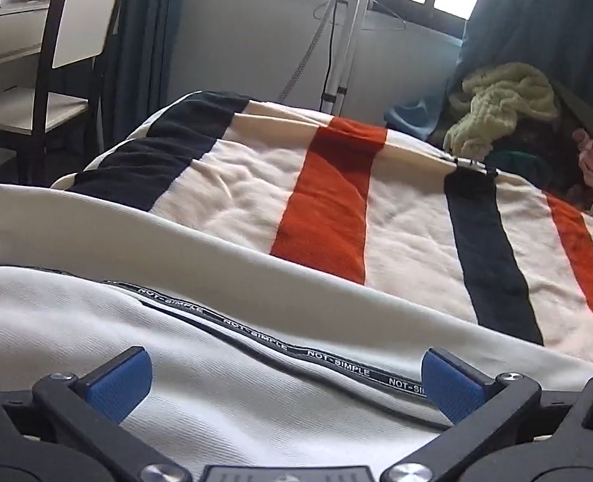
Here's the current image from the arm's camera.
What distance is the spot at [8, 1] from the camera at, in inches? ~45.0 inches
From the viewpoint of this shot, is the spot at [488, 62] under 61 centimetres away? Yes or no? No
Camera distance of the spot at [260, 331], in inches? ~11.1 inches
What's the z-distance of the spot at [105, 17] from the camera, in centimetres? ~120.6 centimetres
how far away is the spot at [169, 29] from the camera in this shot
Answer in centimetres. ~167.4 centimetres
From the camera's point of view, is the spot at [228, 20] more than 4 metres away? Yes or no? No
